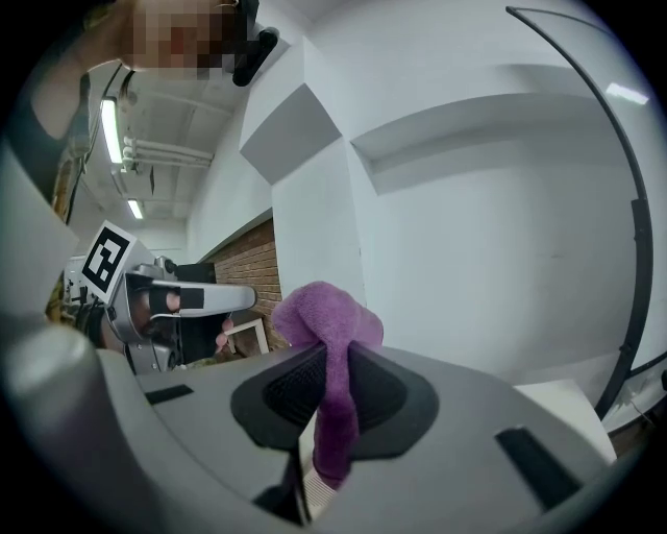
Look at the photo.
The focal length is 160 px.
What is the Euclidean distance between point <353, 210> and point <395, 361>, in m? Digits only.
0.396
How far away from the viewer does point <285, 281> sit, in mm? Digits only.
637
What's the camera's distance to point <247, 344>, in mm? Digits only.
1529
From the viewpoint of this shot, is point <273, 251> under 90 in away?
Yes
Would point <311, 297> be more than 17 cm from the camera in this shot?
No
